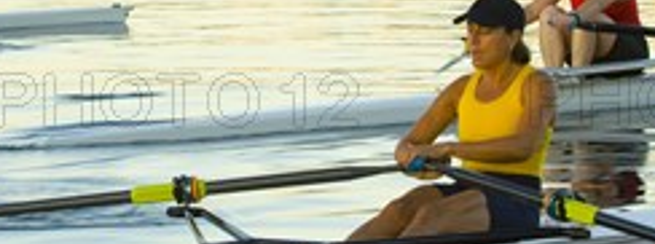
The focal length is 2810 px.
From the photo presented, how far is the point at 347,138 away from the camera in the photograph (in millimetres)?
18213

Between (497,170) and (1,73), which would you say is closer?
(497,170)

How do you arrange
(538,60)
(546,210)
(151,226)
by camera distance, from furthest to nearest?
(538,60), (151,226), (546,210)

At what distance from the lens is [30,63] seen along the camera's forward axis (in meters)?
24.6

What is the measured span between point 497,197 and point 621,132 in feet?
21.2

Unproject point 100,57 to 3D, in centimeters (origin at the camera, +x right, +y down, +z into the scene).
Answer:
(-204, -58, 2515)

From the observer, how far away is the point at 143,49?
26.1m

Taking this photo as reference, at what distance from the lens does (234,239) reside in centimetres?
1286

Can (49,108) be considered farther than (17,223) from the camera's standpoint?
Yes

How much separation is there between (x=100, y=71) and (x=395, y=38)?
387 cm

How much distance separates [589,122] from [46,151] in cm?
358

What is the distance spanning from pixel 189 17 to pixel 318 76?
722 cm

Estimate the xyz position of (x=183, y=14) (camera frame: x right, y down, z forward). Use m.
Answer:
(-1.56, -1.17, 30.55)

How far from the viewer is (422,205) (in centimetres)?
1183

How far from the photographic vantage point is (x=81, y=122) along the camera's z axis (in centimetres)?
1985

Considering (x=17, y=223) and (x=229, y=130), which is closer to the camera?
(x=17, y=223)

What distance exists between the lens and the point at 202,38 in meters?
27.3

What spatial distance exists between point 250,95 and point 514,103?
984 centimetres

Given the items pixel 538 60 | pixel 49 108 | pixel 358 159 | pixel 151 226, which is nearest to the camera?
pixel 151 226

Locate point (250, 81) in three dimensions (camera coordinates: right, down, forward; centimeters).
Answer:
(-62, -33, 2273)

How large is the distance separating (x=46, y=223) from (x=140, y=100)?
21.4ft

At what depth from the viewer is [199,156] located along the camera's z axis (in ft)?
57.5

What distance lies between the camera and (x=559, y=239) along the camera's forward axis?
40.3ft
